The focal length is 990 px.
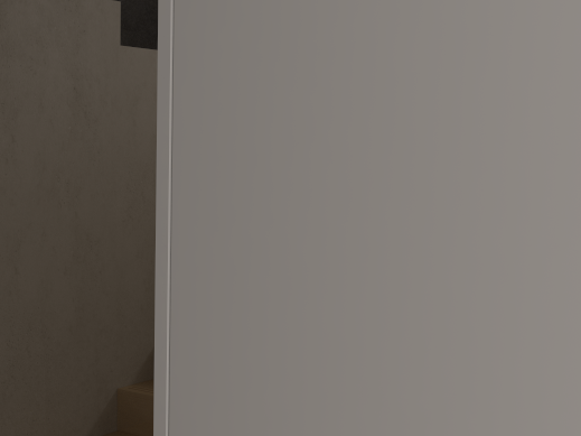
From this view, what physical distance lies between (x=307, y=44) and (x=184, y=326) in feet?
1.02

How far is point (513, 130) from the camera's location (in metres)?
0.79

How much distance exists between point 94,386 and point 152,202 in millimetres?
811

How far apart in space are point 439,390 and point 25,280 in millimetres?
3263

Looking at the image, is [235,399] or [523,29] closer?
[523,29]

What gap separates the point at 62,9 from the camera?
395 cm

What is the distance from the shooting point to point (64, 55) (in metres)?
3.98

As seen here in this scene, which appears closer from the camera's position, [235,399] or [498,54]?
[498,54]

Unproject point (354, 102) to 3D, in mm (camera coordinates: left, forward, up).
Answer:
(-57, 876, 102)

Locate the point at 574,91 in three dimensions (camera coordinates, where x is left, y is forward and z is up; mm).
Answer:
(-221, 754, 99)

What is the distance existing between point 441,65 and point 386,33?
0.06 metres

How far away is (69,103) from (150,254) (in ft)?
2.57

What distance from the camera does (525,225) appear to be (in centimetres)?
79

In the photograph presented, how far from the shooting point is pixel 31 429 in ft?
13.0

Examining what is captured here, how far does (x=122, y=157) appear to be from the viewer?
4256 millimetres

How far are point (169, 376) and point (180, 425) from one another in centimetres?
5

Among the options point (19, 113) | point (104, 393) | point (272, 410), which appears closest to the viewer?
point (272, 410)

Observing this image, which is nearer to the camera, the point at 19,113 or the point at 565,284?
the point at 565,284

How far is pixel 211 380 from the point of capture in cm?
99

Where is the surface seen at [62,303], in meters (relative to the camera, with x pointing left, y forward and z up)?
(0.89, 4.05, -0.33)

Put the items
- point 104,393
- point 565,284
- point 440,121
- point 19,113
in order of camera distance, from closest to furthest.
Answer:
1. point 565,284
2. point 440,121
3. point 19,113
4. point 104,393

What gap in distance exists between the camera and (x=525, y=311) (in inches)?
31.1

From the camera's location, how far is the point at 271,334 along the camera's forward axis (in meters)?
0.95
